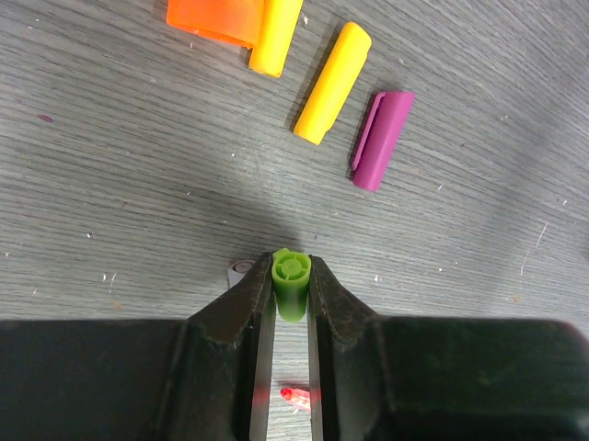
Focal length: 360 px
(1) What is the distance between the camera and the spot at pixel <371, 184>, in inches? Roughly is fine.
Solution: Measured from the camera, the spot at pixel <371, 184> is 6 in away.
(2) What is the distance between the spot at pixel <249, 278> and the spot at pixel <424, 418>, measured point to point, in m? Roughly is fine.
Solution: distance from the spot at pixel <249, 278> to the spot at pixel <424, 418> is roughly 0.09 m
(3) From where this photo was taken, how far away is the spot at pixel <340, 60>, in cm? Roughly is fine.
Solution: The spot at pixel <340, 60> appears at a camera distance of 12 cm.
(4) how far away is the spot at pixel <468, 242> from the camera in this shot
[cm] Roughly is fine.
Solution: The spot at pixel <468, 242> is at a depth of 20 cm.
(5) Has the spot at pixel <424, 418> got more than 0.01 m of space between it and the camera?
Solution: Yes
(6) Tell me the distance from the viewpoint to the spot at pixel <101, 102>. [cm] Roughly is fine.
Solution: The spot at pixel <101, 102> is at a depth of 11 cm.
